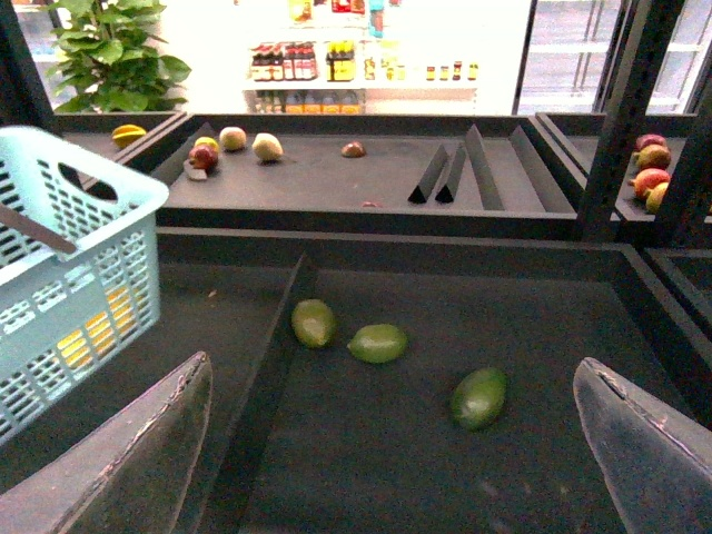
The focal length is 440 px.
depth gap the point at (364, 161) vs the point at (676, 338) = 0.724 m
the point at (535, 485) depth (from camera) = 0.499 m
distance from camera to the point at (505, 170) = 1.261 m
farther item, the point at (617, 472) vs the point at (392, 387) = The point at (392, 387)
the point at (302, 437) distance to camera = 0.559 m
